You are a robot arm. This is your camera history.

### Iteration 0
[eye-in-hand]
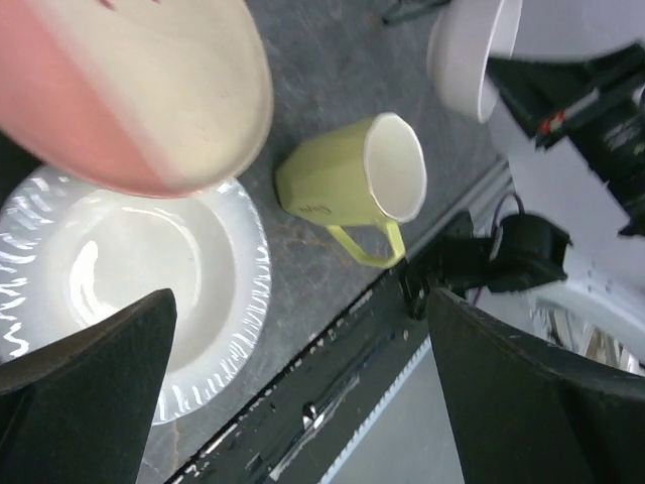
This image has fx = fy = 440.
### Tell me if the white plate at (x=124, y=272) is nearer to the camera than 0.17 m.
no

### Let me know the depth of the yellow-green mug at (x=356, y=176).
0.311 m

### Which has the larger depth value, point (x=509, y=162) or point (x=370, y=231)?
point (x=509, y=162)

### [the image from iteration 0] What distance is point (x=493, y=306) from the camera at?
0.722 m

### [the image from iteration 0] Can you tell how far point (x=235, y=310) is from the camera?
0.320 m


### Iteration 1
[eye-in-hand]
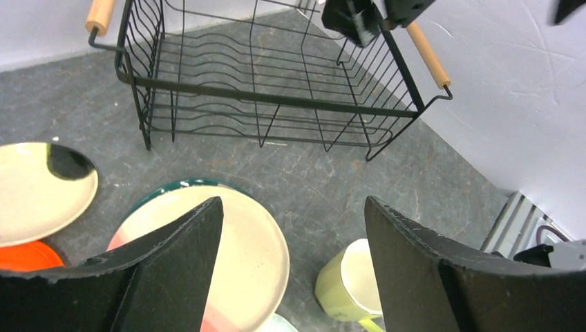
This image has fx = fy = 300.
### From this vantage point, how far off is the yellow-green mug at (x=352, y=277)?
0.338 m

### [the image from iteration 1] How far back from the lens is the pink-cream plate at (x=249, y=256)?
0.375 m


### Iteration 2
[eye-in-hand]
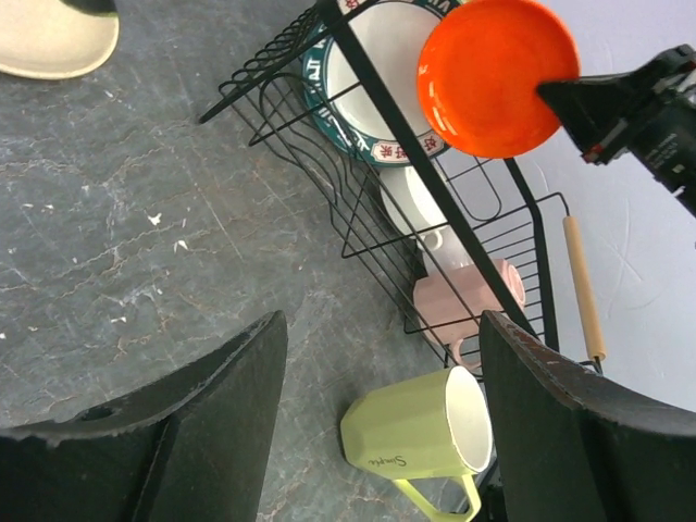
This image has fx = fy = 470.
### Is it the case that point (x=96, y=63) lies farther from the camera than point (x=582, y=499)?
yes

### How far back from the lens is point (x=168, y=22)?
0.409 m


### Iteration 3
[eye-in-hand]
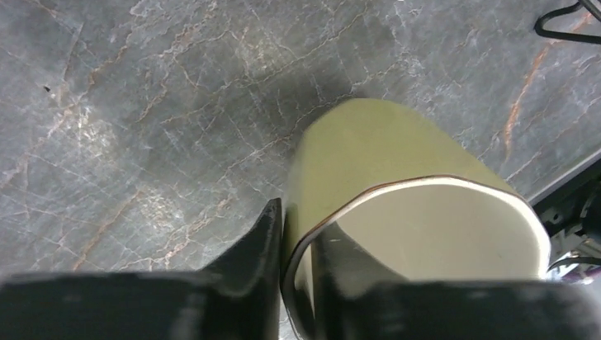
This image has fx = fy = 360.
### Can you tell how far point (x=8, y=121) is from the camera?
0.156 m

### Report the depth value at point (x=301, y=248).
0.105 m

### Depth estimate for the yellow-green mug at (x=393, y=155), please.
0.126 m


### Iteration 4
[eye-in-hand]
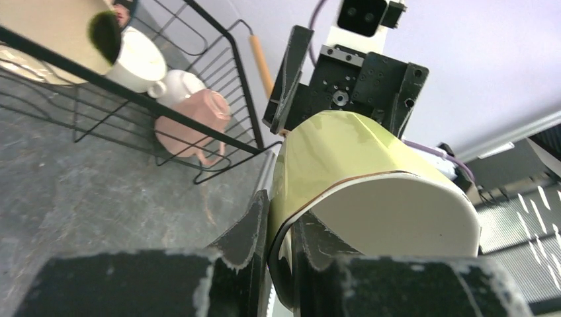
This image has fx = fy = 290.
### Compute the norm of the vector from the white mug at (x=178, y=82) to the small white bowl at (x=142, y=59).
0.075 m

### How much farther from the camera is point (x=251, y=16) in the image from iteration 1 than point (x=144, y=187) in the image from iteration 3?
0.534 m

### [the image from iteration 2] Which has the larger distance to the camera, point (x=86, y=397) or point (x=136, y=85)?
point (x=136, y=85)

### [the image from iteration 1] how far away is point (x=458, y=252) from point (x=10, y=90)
0.599 m

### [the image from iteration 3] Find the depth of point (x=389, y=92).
0.217 m

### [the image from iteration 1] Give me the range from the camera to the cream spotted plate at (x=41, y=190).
0.368 m

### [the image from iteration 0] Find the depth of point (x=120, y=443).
0.102 m

